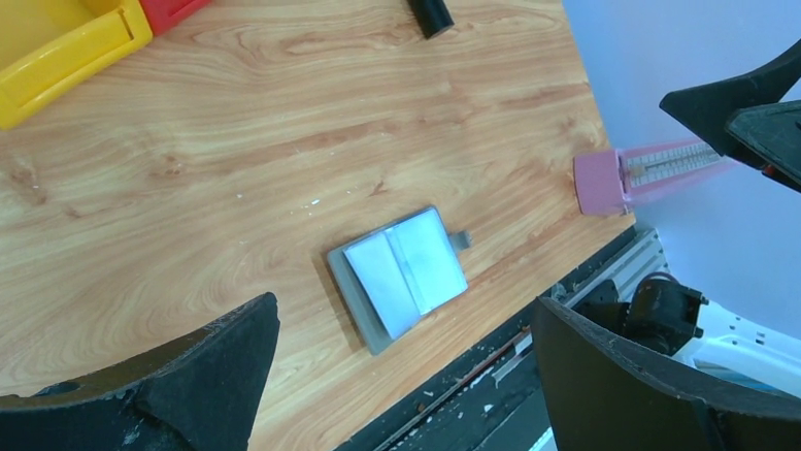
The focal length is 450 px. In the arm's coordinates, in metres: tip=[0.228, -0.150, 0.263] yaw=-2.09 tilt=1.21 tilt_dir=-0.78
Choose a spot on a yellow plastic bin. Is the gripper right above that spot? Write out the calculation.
Yellow plastic bin: pixel (25, 64)
Spot straight below the gripper: (221, 333)
Gap right in the picture ≈ -0.142 m
Gap up in the picture ≈ 0.152 m
Picture right, in the arm's axes = (cos(yaw), sin(yaw)) = (cos(-2.09), sin(-2.09)) = (-0.496, -0.868)
Picture up, in the arm's axes = (-sin(yaw), cos(yaw)) = (0.868, -0.496)
Move = gap right × picture right + gap up × picture up = -0.142 × (-0.496, -0.868) + 0.152 × (0.868, -0.496) = (0.202, 0.048) m
New position = tip + move = (0.228, -0.150) + (0.202, 0.048) = (0.430, -0.102) m
Distance to move = √(0.202² + 0.048²) = 0.208 m
Lined up (within 0.02 m)? 0.208 ≥ 0.02, so no
